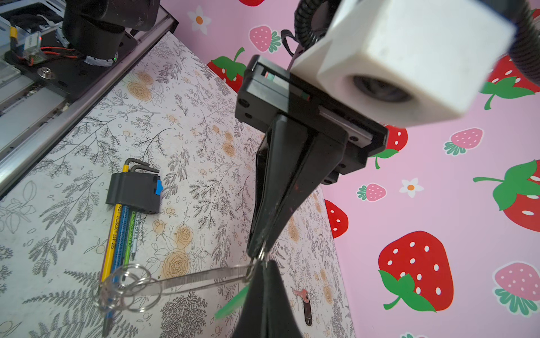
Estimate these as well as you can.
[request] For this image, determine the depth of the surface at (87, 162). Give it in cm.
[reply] The depth is 24.1 centimetres.
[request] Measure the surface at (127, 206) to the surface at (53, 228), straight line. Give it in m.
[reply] roughly 0.063 metres
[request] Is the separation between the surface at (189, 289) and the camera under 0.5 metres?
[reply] yes
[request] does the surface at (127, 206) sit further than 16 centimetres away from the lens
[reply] yes
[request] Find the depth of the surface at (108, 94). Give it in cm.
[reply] Around 30.3 centimetres.
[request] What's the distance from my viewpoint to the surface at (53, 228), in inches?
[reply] It's about 7.7 inches away.
